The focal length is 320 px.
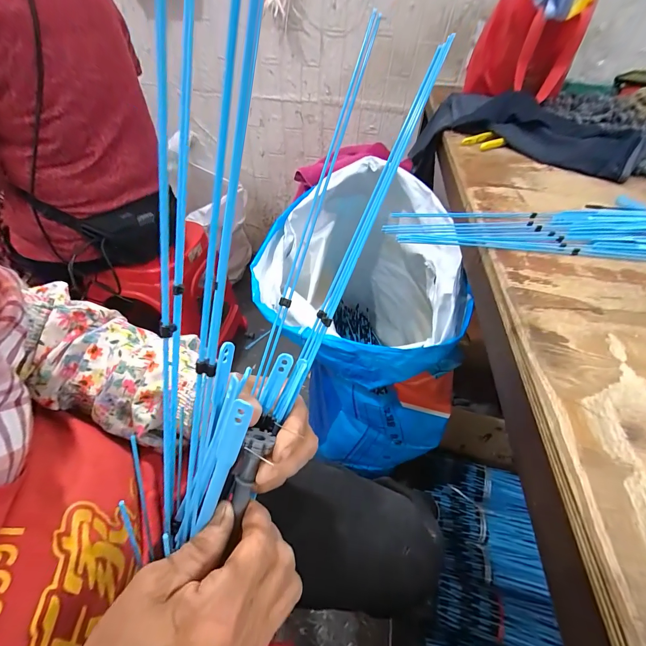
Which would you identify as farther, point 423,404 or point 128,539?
point 423,404

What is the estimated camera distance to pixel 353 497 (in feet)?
1.025

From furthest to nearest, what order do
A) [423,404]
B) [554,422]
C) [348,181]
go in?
1. [348,181]
2. [423,404]
3. [554,422]

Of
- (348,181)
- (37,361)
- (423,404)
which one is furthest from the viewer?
(348,181)

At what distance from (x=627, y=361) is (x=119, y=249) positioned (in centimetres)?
87.2

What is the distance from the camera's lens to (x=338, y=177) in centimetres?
64.9

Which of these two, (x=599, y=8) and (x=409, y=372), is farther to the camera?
(x=599, y=8)

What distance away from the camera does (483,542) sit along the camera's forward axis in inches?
29.35

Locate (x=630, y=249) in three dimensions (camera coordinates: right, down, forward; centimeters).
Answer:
(33.8, -8.1, 34.7)

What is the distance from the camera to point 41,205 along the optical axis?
2.093 ft

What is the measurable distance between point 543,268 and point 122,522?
443 mm

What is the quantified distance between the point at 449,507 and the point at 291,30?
151.1 cm

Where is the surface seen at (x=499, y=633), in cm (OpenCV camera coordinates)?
(35.2, 61.7, 62.9)

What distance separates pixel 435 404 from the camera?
0.583 meters

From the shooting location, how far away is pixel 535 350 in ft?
0.801

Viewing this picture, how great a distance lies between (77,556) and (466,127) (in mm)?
868

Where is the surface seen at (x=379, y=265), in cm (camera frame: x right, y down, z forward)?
(15.5, -15.7, 86.6)

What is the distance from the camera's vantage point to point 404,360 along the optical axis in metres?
0.435

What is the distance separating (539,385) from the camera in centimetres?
22.4

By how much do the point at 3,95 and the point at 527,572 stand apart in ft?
4.431

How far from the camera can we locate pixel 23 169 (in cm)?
58.7

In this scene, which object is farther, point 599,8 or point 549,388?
point 599,8

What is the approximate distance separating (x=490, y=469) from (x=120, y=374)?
3.153 feet
